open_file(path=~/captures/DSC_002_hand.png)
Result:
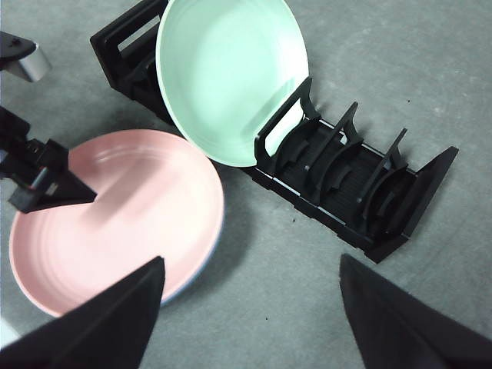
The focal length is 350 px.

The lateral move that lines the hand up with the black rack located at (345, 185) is 10.7cm to the right.
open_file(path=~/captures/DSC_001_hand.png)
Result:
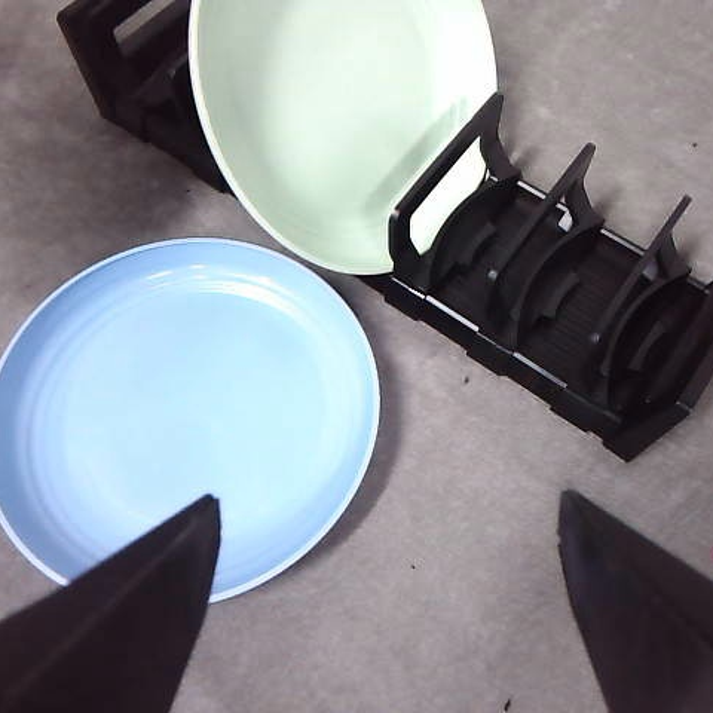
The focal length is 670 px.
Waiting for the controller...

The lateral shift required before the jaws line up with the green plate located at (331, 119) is 3.2cm to the left.
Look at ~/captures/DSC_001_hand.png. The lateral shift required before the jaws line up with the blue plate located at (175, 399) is 11.6cm to the left.
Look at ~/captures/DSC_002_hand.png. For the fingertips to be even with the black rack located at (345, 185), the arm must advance 26.8cm.
